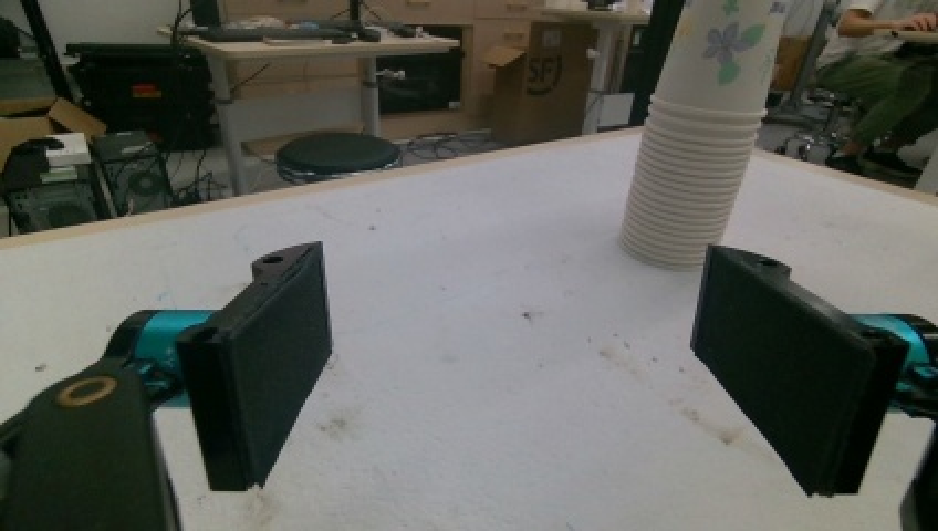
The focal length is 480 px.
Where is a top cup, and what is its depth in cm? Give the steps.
Location: (717, 69)
Edges: (674, 39), (773, 62)
Span in the image = sqrt((773 - 674)**2 + (62 - 39)**2) = 102 px
Physical span ~ 5.9 cm
Distance from the camera = focal length * physical span / span in the image = 480 * 5.9 / 102 = 27.8 cm
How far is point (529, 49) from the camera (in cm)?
244.8
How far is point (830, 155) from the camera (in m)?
2.672
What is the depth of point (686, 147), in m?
0.306
